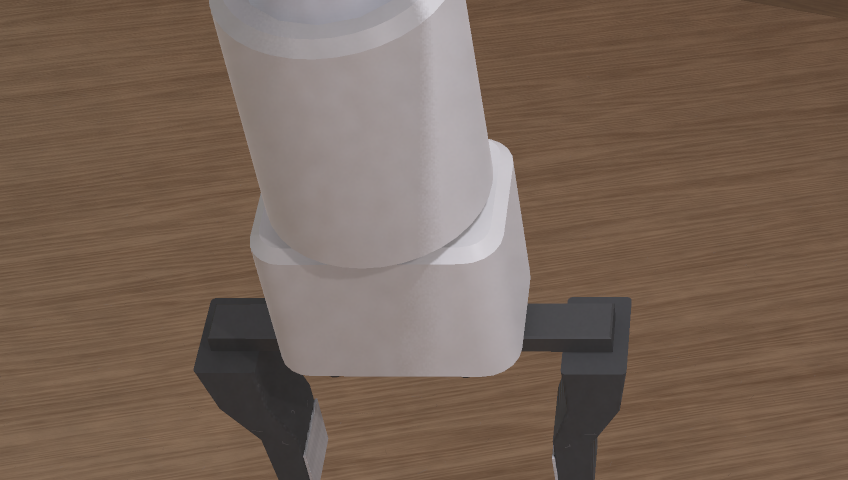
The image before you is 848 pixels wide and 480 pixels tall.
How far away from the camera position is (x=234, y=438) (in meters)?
2.402

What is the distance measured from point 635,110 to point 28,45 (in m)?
1.013

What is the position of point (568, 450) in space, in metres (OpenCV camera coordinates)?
(0.039, 0.056, 0.562)

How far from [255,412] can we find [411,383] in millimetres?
1941

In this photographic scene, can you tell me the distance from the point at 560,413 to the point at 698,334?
6.743 feet

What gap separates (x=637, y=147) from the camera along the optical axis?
120.66 inches

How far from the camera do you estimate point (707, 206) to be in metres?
2.895

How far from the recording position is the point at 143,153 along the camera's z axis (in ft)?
10.091

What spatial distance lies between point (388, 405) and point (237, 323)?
191.2cm

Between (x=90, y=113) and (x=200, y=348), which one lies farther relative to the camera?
(x=90, y=113)

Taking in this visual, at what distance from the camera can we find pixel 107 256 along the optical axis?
2.796m

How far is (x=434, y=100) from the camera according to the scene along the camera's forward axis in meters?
0.464

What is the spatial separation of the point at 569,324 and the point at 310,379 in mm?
1988

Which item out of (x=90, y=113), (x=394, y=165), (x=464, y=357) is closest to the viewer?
(x=394, y=165)

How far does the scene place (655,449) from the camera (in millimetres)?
2368

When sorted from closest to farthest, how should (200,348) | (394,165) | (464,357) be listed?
(394,165)
(464,357)
(200,348)

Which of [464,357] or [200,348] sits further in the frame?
[200,348]

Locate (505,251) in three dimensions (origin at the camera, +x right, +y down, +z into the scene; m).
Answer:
(0.020, 0.003, 0.504)

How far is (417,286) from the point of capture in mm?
504

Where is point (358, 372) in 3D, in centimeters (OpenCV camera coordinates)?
(-1.7, 3.3, 53.1)

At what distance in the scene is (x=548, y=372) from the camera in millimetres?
2517

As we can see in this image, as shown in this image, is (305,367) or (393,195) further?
(305,367)

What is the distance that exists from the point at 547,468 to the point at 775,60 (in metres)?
1.213
